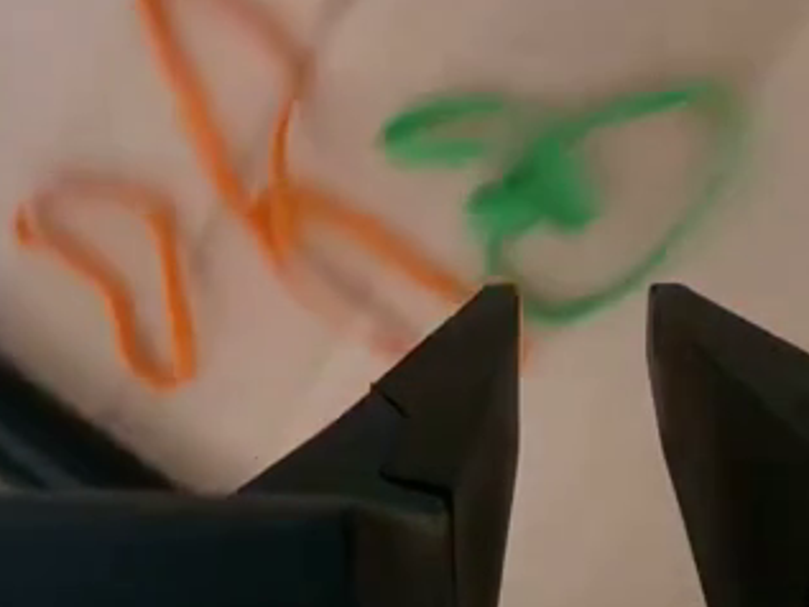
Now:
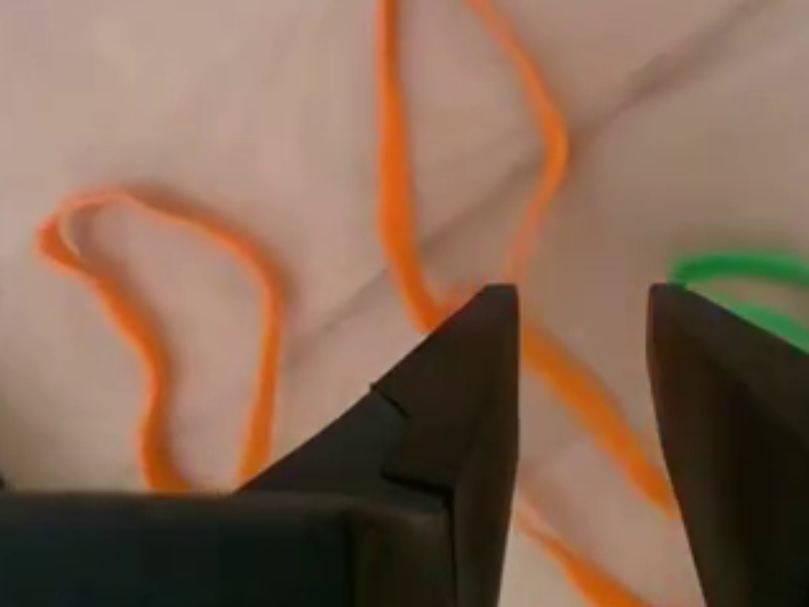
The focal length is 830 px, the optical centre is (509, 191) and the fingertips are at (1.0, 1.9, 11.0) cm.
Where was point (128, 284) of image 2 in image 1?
[78, 245]
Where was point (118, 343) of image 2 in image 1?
[84, 285]
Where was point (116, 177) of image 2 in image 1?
[43, 170]
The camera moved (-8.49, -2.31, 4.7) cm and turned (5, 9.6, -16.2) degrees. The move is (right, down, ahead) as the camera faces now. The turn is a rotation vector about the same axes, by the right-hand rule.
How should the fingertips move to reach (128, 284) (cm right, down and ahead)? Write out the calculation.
In image 1: (78, 245)
Lens distortion: small
Without the rotation = (78, 245) rotated by (-5, -9.6, 16.2) degrees = (-126, 169)
Disparity in x = -126 − 128 = -254 px
Pixels from centre = -126 − 509 = -635 px
Depth = (focal length × move right − pixels from centre × move ahead) / disparity = (830 × (-8.49) − (-635) × 4.7) / (-254) = (-7046.7 − (-2984.5)) / (-254) = -4062.2 / (-254) = 16.0 cm
Right of the camera = (x − centre x) × depth / focal length = (128 − 509) × 16.0 / 830 = -7.3 cm
Down from the camera = (y − centre y) × depth / focal length = (284 − 191) × 16.0 / 830 = 1.8 cm
Offset = (right, down, depth) − fingertips = (-7.3, 1.8, 16.0) − (1.0, 1.9, 11.0) = (-8.3, -0.1, 5.0) cm
Between the fingers? no
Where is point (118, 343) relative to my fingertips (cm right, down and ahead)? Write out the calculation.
In image 1: (84, 285)
Lens distortion: small
Without the rotation = (84, 285) rotated by (-5, -9.6, 16.2) degrees = (-135, 214)
Disparity in x = -135 − 118 = -253 px
Pixels from centre = -135 − 509 = -644 px
Depth = (focal length × move right − pixels from centre × move ahead) / disparity = (830 × (-8.49) − (-644) × 4.7) / (-253) = (-7046.7 − (-3026.8)) / (-253) = -4019.9 / (-253) = 15.9 cm
Right of the camera = (x − centre x) × depth / focal length = (118 − 509) × 15.9 / 830 = -7.5 cm
Down from the camera = (y − centre y) × depth / focal length = (343 − 191) × 15.9 / 830 = 2.9 cm
Offset = (right, down, depth) − fingertips = (-7.5, 2.9, 15.9) − (1.0, 1.9, 11.0) = (-8.5, 1.0, 4.9) cm
Between the fingers? no
